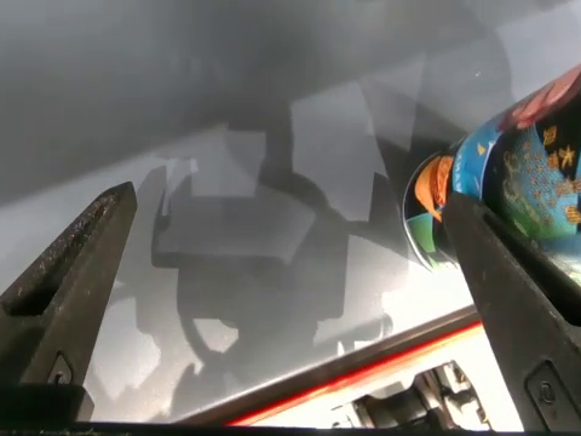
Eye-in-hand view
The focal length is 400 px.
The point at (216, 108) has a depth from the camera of 0.19 meters.
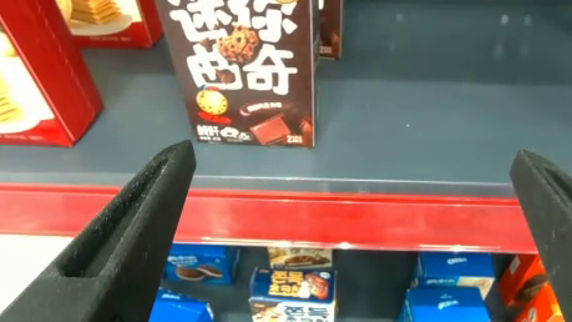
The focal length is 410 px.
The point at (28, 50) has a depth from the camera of 0.28 meters.
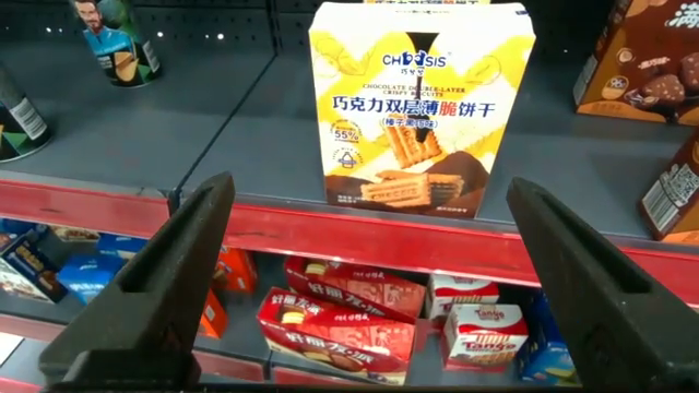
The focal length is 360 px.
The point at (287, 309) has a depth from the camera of 0.54 meters.
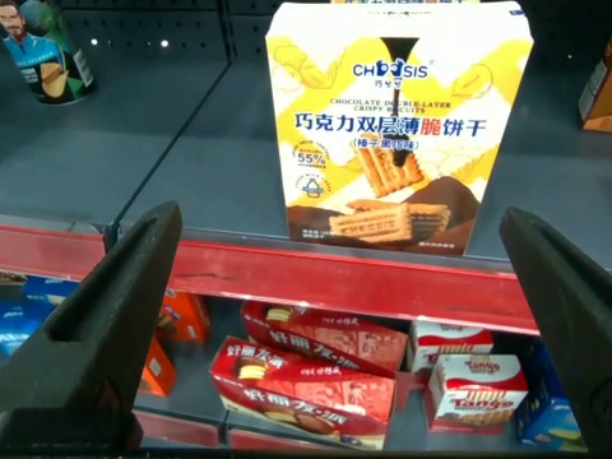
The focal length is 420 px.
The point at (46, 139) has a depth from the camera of 0.40 meters.
